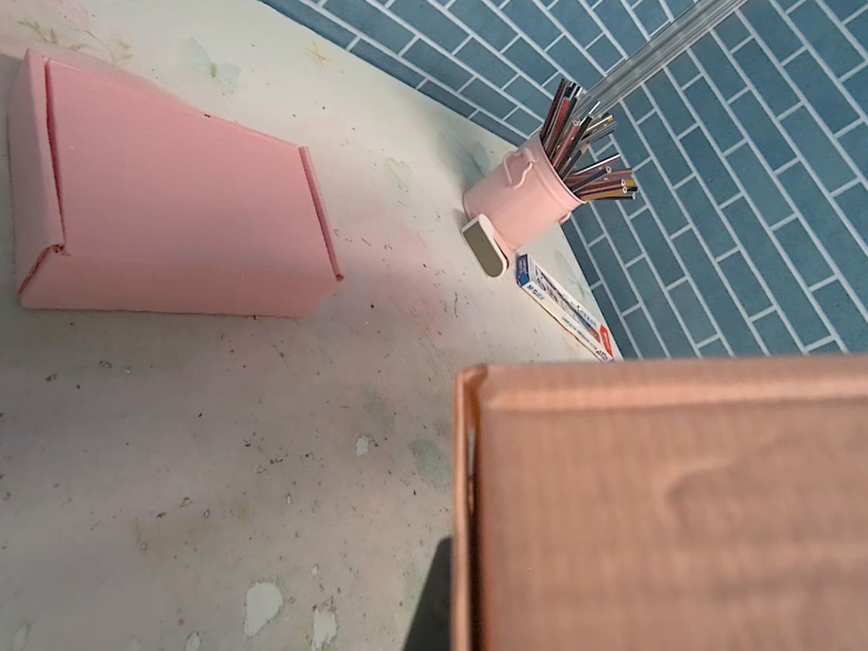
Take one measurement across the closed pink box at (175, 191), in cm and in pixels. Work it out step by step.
Real size ≈ 11.3 cm
Edges: (172, 313), (179, 99)
Apparent size = √((179 - 172)² + (313 - 99)²) = 214 px
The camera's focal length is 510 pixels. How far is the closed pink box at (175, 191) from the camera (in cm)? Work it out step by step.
Depth = focal length · real size / apparent size = 510 · 11.3 / 214 = 26.9 cm
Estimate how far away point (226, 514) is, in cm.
25.0
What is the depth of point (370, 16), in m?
0.600
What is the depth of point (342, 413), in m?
0.331
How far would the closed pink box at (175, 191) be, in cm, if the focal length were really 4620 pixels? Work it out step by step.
Depth = focal length · real size / apparent size = 4620 · 11.3 / 214 = 244.0 cm
